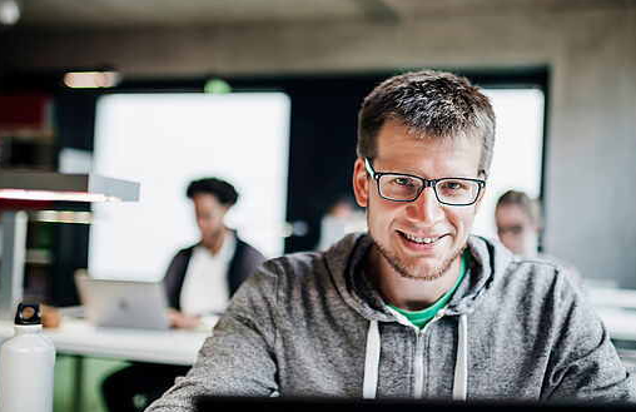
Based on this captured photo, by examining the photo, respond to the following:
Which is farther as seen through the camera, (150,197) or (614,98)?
(150,197)

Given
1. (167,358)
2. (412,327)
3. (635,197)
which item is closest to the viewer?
(412,327)

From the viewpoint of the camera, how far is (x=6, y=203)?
6462mm

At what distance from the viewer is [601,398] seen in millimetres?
1250

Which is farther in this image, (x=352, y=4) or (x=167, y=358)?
(x=352, y=4)

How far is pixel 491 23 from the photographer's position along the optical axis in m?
5.65

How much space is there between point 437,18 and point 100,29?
11.2 ft

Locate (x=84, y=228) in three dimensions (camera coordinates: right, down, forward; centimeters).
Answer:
(-242, 23, 696)

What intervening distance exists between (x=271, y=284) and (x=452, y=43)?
473 cm

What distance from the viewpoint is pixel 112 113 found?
7064 mm

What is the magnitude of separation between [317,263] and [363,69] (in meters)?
4.71

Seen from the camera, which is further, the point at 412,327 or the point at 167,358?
the point at 167,358

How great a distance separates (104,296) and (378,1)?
3.56 meters

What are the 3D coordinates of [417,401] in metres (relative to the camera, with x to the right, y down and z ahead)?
(0.09, 0.18, 0.60)

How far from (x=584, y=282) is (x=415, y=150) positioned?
3.85m

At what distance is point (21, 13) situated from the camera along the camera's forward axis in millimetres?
6525

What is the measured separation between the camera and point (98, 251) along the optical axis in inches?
275

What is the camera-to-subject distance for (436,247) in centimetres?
133

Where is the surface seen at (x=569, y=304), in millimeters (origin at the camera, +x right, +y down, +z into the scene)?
(519, 205, 1373)

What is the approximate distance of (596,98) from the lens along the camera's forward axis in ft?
17.7

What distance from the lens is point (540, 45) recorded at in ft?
18.1

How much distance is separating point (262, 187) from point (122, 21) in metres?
2.14

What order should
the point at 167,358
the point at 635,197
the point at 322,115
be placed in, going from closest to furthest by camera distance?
the point at 167,358 → the point at 635,197 → the point at 322,115
